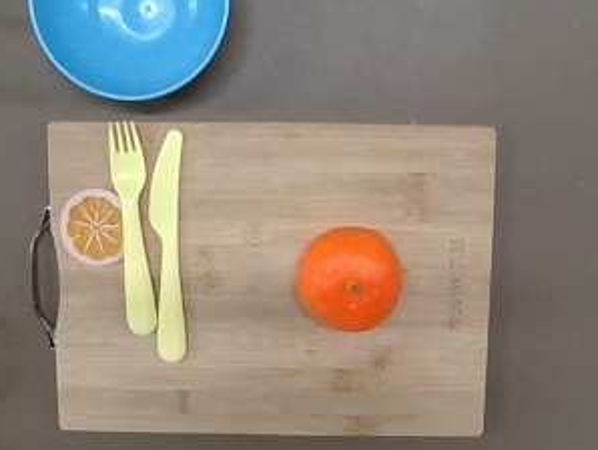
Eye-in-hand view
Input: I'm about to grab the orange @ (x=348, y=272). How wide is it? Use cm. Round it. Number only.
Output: 7
